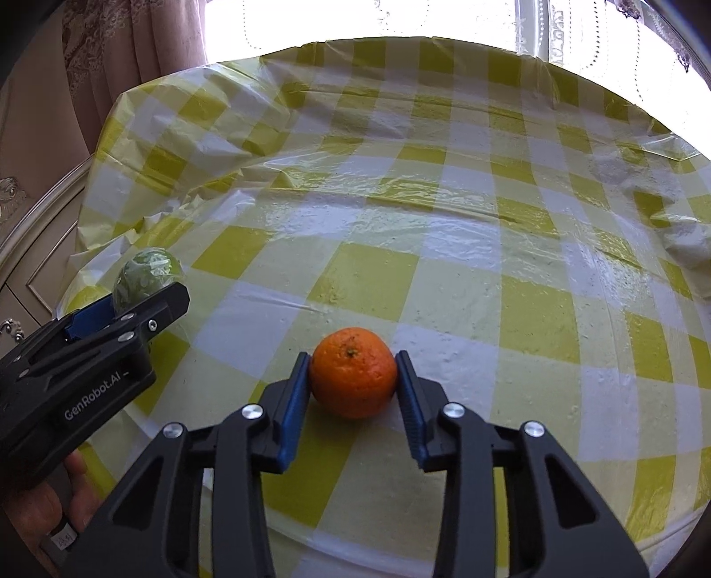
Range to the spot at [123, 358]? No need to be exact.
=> ~6 centimetres
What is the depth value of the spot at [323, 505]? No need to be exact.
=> ~9 centimetres
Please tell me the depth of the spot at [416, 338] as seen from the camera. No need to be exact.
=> ~14 centimetres
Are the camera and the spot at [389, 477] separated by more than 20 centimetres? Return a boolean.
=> False
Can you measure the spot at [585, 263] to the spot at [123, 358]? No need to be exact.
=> ~28 centimetres
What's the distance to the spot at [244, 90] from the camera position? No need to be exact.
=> ~31 centimetres
